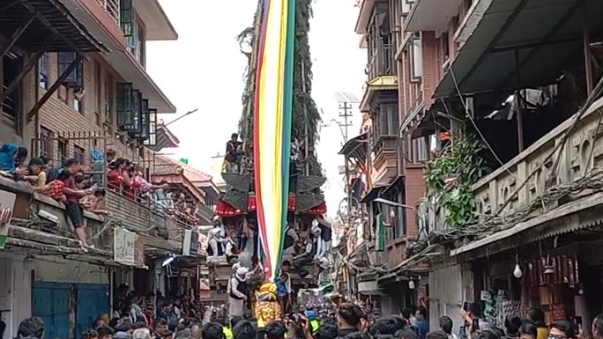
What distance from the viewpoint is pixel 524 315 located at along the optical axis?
16171 millimetres

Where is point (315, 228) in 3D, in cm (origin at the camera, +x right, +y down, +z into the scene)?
(24, 103, 1661)

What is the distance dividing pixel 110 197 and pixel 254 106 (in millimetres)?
9509

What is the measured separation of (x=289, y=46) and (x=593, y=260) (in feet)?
17.1

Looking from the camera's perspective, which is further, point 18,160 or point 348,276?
point 348,276

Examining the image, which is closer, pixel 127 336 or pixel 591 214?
pixel 127 336

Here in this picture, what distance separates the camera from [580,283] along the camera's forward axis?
13.7 meters

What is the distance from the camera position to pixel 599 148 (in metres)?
10.7

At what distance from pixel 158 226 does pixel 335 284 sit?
4542 centimetres

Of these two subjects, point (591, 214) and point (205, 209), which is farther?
point (205, 209)

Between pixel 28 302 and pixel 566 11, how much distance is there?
11577mm

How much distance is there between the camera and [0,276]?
692 inches

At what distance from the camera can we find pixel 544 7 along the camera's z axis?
13953mm

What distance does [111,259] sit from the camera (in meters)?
20.8

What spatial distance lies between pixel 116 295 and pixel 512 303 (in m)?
14.6

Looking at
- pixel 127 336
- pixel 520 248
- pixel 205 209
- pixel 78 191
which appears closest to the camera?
pixel 127 336

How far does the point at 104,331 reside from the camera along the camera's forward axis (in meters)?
11.1

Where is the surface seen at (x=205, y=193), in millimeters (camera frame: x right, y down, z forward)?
(-5813, 1457, 58273)

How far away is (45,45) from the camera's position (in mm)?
19382

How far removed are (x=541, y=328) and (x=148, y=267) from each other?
2077cm

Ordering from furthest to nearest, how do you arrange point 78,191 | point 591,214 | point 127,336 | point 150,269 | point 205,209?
point 205,209 > point 150,269 > point 78,191 > point 591,214 > point 127,336

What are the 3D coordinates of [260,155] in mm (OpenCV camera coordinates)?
(-577, -198, 13508)

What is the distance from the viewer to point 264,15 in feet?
45.4
